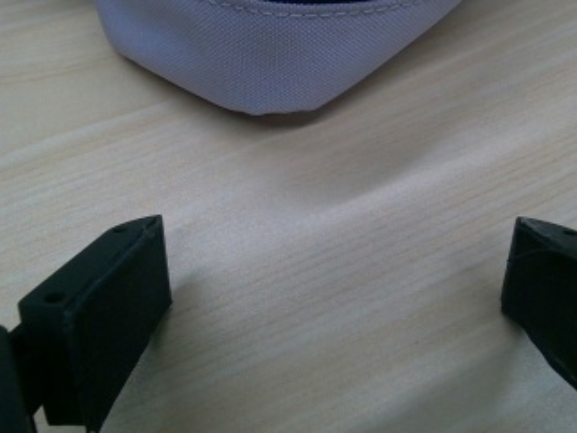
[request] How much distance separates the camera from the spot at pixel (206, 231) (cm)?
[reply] Looks like 12 centimetres.
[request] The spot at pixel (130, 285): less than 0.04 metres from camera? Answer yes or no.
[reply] No
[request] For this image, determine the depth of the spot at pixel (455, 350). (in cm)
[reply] The camera is 10 centimetres from the spot at pixel (455, 350).
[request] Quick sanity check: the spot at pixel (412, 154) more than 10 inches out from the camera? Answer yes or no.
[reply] No
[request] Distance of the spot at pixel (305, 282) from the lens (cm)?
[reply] It's roughly 11 centimetres from the lens.
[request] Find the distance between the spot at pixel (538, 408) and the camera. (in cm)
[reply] 9 centimetres.
